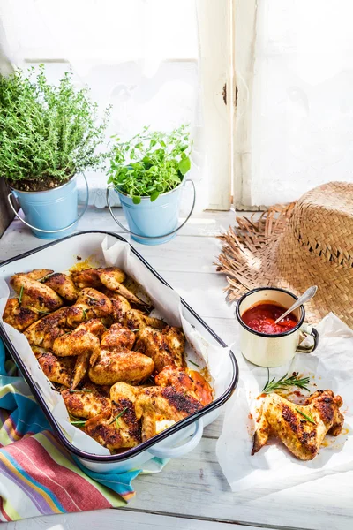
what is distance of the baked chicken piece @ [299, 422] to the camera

approximately 1029 mm

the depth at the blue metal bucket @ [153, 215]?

approximately 1325 mm

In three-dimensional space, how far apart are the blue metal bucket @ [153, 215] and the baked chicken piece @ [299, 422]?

approximately 439 mm

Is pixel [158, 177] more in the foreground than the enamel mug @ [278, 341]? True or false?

false

